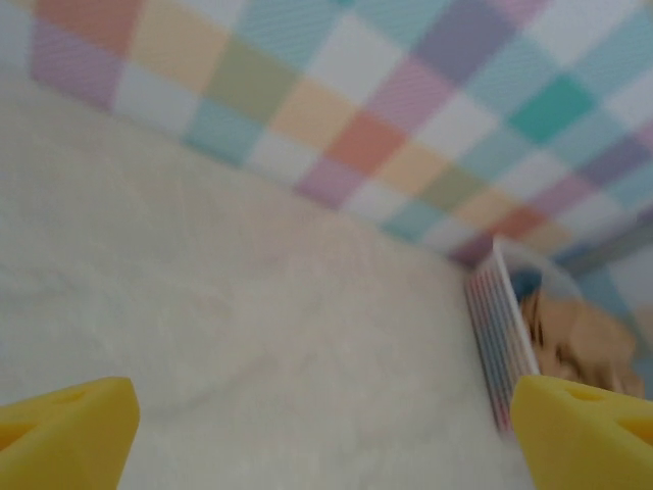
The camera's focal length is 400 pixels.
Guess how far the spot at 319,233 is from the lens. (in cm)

Close to 59.6 cm.

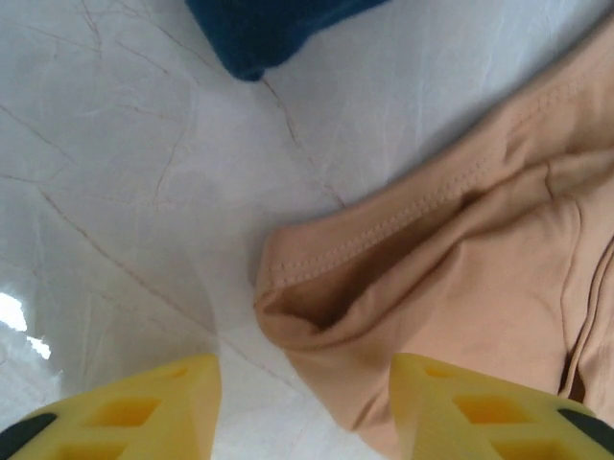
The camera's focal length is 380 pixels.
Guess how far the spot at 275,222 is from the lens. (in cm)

Close to 9.7 cm.

